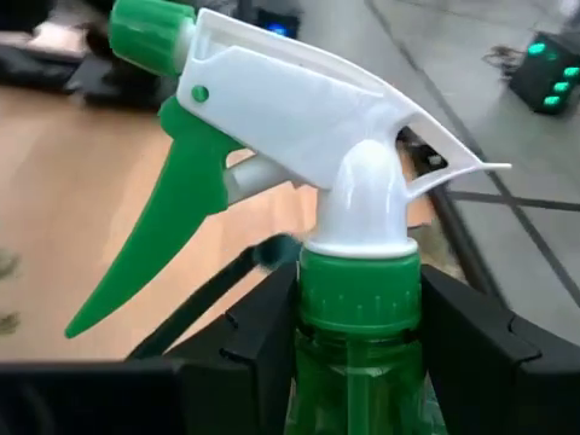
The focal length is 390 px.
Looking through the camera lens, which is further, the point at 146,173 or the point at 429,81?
the point at 429,81

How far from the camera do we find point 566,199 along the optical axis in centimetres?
209.7

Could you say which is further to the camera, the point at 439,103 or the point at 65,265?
the point at 439,103

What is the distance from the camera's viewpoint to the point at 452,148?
0.337 ft

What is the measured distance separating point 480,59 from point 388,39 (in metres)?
0.93

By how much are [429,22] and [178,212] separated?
15.444ft

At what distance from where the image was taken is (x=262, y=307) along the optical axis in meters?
0.08

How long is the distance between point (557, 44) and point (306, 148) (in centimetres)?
355.7

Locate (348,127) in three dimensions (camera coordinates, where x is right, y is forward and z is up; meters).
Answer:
(0.014, 0.095, 0.022)

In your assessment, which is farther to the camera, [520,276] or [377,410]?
[520,276]

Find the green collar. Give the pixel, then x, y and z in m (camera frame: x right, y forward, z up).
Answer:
[359,294], at (0.015, 0.084, -0.017)

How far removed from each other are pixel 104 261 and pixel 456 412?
306 mm

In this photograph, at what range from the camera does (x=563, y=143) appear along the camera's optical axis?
2611 millimetres

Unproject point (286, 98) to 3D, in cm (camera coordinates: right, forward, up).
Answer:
(-0.1, 9.6, 2.9)

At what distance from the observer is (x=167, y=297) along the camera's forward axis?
31.0 centimetres

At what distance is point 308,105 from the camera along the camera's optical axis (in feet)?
0.31

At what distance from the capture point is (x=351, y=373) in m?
0.08

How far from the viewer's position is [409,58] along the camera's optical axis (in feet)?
10.36
